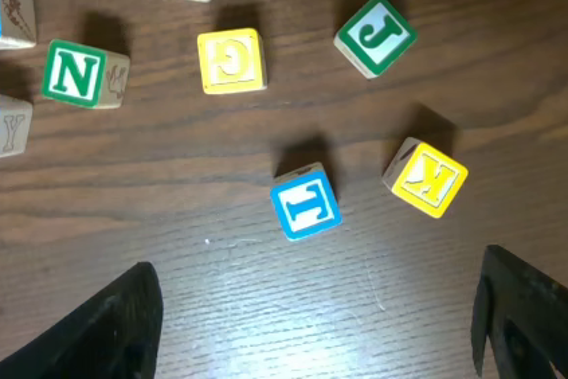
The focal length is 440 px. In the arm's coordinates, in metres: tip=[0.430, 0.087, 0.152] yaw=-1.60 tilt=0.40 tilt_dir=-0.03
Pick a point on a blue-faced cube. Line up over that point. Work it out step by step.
Blue-faced cube: at (302, 192)
Going straight down, the gripper lands at: (308, 197)
Gap right in the picture ≈ -0.003 m
Gap up in the picture ≈ 0.002 m
Picture right, in the arm's axes = (cos(yaw), sin(yaw)) = (cos(-1.60), sin(-1.60)) = (-0.029, -1.000)
Picture up, in the arm's axes = (-sin(yaw), cos(yaw)) = (1.000, -0.029)
Move = gap right × picture right + gap up × picture up = -0.003 × (-0.029, -1.000) + 0.002 × (1.000, -0.029) = (0.002, 0.003) m
Goal = tip + move = (0.430, 0.087) + (0.002, 0.003) = (0.432, 0.090) m
Length of the move = √(0.002² + 0.003²) = 0.004 m
Lined up to begin with (within 0.02 m)? 0.004 < 0.02, so yes
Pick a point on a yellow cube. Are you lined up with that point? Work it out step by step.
Yellow cube: at (230, 49)
Going straight down, the gripper lands at: (308, 197)
Gap right in the picture ≈ -0.040 m
Gap up in the picture ≈ 0.074 m
Picture right, in the arm's axes = (cos(yaw), sin(yaw)) = (cos(-1.60), sin(-1.60)) = (-0.029, -1.000)
Picture up, in the arm's axes = (-sin(yaw), cos(yaw)) = (1.000, -0.029)
Move = gap right × picture right + gap up × picture up = -0.040 × (-0.029, -1.000) + 0.074 × (1.000, -0.029) = (0.075, 0.038) m
Goal = tip + move = (0.430, 0.087) + (0.075, 0.038) = (0.505, 0.125) m
Length of the move = √(0.075² + 0.038²) = 0.084 m
Lined up (within 0.02 m)? 0.084 ≥ 0.02, so no
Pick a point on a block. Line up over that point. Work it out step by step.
Block: at (376, 35)
Going straight down, the gripper lands at: (308, 197)
Gap right in the picture ≈ 0.033 m
Gap up in the picture ≈ 0.081 m
Picture right, in the arm's axes = (cos(yaw), sin(yaw)) = (cos(-1.60), sin(-1.60)) = (-0.029, -1.000)
Picture up, in the arm's axes = (-sin(yaw), cos(yaw)) = (1.000, -0.029)
Move = gap right × picture right + gap up × picture up = 0.033 × (-0.029, -1.000) + 0.081 × (1.000, -0.029) = (0.080, -0.035) m
Goal = tip + move = (0.430, 0.087) + (0.080, -0.035) = (0.510, 0.052) m
Length of the move = √(0.080² + (-0.035)²) = 0.087 m
Lined up to begin with (within 0.02 m)? 0.087 ≥ 0.02, so no
